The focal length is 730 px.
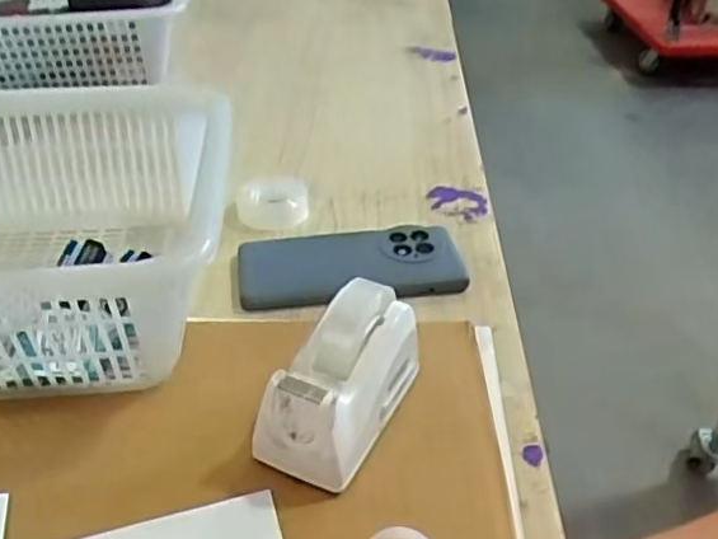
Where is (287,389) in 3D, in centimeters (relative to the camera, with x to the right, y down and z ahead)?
(-3.6, 6.0, 36.5)

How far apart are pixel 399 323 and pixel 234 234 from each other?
0.236 metres

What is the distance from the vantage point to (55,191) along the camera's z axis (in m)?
0.585

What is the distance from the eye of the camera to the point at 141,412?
0.426 meters

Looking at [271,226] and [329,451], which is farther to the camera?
[271,226]

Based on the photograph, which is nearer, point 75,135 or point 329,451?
point 329,451

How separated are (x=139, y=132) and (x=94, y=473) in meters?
0.290

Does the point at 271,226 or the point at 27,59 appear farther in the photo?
the point at 27,59

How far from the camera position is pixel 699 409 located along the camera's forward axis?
1655mm

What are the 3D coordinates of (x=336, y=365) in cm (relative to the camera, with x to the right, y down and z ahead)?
(-1.2, 5.2, 39.3)

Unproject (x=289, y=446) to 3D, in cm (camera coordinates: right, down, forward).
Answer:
(-3.6, 9.1, 37.4)

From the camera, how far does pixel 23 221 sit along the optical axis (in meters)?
0.593

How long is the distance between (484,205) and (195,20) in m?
0.721

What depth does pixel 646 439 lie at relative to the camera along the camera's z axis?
1649mm

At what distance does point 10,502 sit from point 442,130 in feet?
1.914

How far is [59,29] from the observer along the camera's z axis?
76.7 centimetres

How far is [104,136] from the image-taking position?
57.9 cm

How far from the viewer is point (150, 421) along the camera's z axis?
421 mm

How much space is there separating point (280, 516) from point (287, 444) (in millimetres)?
36

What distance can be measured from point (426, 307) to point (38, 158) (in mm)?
331

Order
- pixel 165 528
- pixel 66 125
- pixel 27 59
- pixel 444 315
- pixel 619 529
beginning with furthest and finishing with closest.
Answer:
pixel 619 529 > pixel 27 59 > pixel 66 125 > pixel 444 315 > pixel 165 528

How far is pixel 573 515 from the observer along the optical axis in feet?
3.825

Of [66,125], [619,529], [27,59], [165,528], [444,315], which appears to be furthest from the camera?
[619,529]
